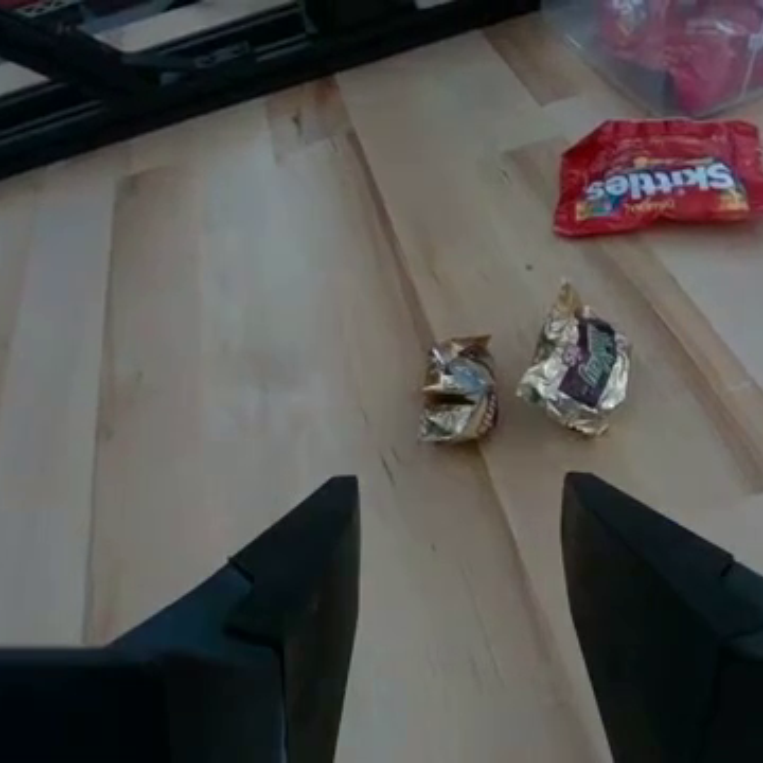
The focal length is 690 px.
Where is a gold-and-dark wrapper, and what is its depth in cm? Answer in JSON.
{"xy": [573, 382], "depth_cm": 21.8}
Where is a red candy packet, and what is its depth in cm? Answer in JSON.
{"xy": [653, 170], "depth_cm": 28.3}
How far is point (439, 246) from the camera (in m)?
0.30
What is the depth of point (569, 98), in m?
0.35
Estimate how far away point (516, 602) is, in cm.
19.5
